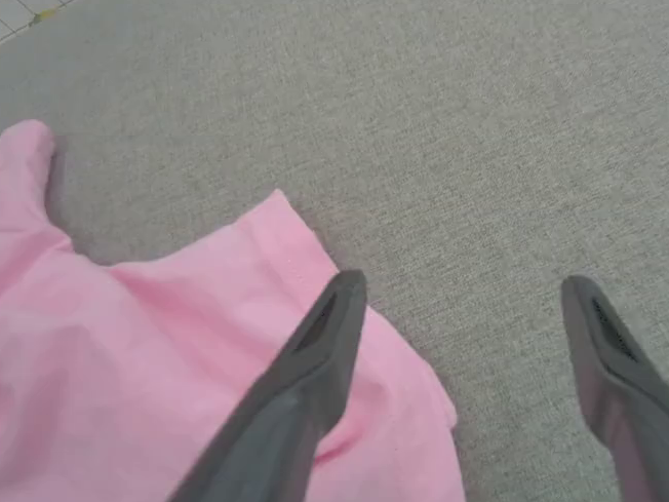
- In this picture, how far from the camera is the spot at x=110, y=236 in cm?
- 24 cm.
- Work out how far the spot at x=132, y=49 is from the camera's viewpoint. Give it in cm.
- 32 cm.
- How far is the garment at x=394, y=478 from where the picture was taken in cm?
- 14 cm.
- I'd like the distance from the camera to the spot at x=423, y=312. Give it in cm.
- 17 cm.
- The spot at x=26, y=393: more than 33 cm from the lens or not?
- No.
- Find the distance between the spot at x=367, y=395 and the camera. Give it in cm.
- 16 cm.
